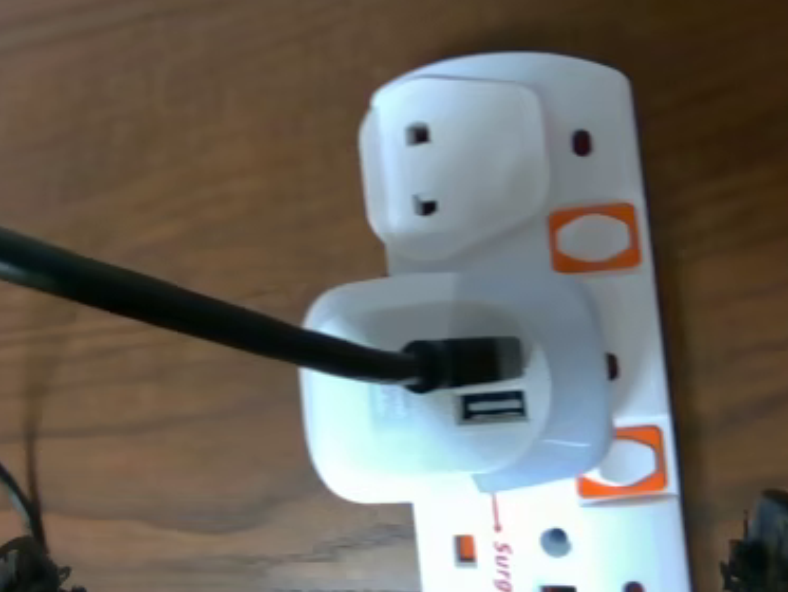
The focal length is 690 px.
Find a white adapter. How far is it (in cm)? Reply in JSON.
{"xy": [499, 142], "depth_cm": 16.7}
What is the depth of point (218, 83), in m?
0.23
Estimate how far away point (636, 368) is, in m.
0.16
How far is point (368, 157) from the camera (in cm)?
17.7
